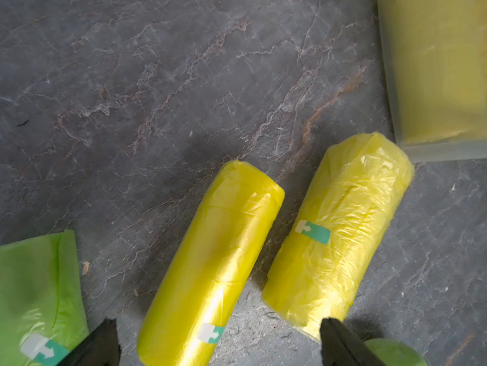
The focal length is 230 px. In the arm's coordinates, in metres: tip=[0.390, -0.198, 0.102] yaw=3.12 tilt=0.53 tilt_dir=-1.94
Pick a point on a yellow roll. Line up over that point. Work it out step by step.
Yellow roll: at (207, 274)
Where the gripper would land: (201, 295)
Gap right in the image ≈ 0.004 m
Gap up in the image ≈ 0.011 m
Image right, in the arm's axes = (cos(yaw), sin(yaw)) = (cos(3.12), sin(3.12)) = (-1.000, 0.022)
Image up, in the arm's axes = (-sin(yaw), cos(yaw)) = (-0.022, -1.000)
Move = gap right · image right + gap up · image up = 0.004 · (-1.000, 0.022) + 0.011 · (-0.022, -1.000) = (-0.004, -0.011) m
Target = tip + move = (0.390, -0.198) + (-0.004, -0.011) = (0.386, -0.209) m
Distance to move = √((-0.004)² + (-0.011)²) = 0.012 m
Lined up already (within 0.02 m)? 0.012 < 0.02, so yes
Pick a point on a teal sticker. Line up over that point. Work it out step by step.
Teal sticker: at (309, 229)
Where the gripper would land: (201, 295)
Gap right in the image ≈ 0.078 m
Gap up in the image ≈ 0.035 m
Image right, in the arm's axes = (cos(yaw), sin(yaw)) = (cos(3.12), sin(3.12)) = (-1.000, 0.022)
Image up, in the arm's axes = (-sin(yaw), cos(yaw)) = (-0.022, -1.000)
Move = gap right · image right + gap up · image up = 0.078 · (-1.000, 0.022) + 0.035 · (-0.022, -1.000) = (-0.079, -0.033) m
Target = tip + move = (0.390, -0.198) + (-0.079, -0.033) = (0.311, -0.231) m
Distance to move = √((-0.079)² + (-0.033)²) = 0.086 m
Lined up already (within 0.02 m)? 0.086 ≥ 0.02, so no
